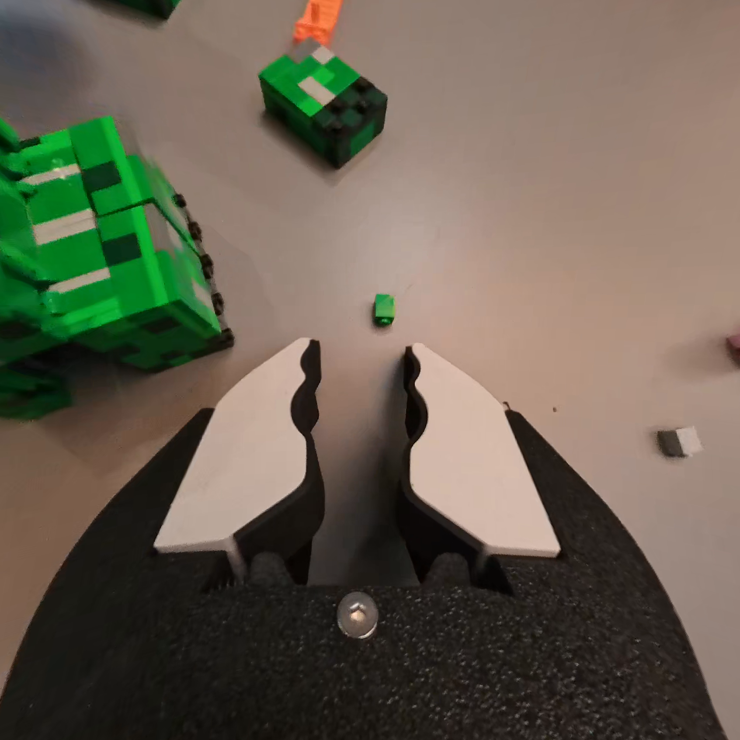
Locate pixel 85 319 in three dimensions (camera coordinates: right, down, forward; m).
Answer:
(-0.078, -0.014, 0.095)

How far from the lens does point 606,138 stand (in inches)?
7.04

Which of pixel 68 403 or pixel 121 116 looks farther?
pixel 121 116

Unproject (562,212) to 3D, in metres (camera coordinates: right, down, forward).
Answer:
(0.090, -0.074, 0.168)

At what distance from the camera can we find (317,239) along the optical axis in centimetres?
15.7

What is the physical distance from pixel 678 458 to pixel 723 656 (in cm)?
7.1

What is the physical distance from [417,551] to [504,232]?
0.145 metres

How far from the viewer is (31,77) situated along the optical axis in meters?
0.164

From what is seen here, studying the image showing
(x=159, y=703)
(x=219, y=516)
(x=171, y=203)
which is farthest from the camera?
(x=171, y=203)

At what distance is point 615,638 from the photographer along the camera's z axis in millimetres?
51

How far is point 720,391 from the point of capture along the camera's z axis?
6.10 inches

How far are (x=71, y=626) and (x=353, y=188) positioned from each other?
0.170 meters

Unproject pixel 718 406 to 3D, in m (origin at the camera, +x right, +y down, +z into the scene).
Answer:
(0.148, 0.015, 0.153)

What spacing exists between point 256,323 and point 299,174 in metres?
0.075

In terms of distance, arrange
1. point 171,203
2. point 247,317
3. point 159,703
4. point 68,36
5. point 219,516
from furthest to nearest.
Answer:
point 68,36 → point 247,317 → point 171,203 → point 219,516 → point 159,703

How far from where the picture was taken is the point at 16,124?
0.159 meters

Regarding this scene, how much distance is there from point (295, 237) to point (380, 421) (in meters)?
0.089

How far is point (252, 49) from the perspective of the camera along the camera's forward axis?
176 mm

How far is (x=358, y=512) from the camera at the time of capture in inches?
5.31

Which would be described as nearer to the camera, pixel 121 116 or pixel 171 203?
pixel 171 203

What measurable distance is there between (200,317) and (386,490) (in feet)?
0.301

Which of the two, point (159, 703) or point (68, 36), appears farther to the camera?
point (68, 36)

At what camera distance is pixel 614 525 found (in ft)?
0.218
